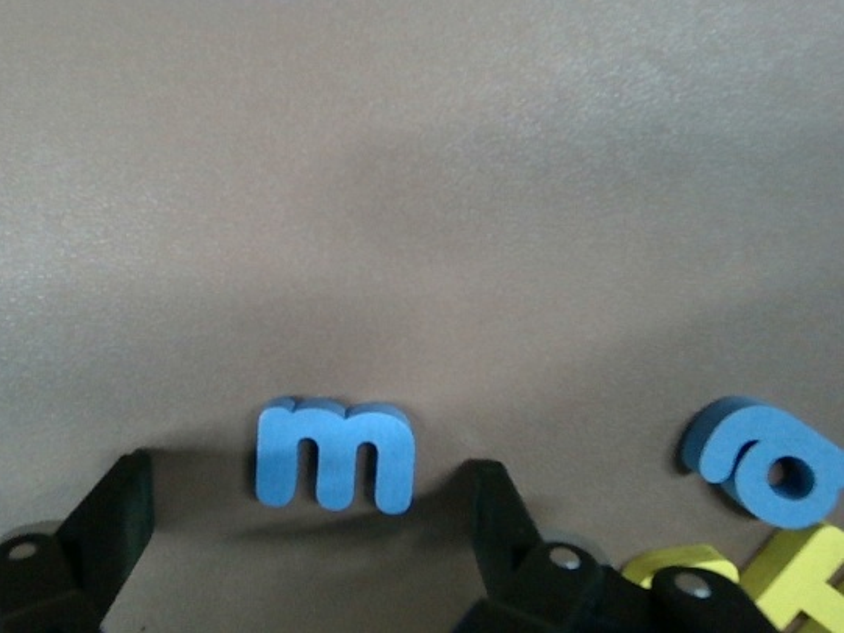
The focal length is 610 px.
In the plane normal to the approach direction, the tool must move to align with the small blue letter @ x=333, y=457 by 1 cm to the right and 2 cm up.
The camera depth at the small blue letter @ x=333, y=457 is 14 cm.
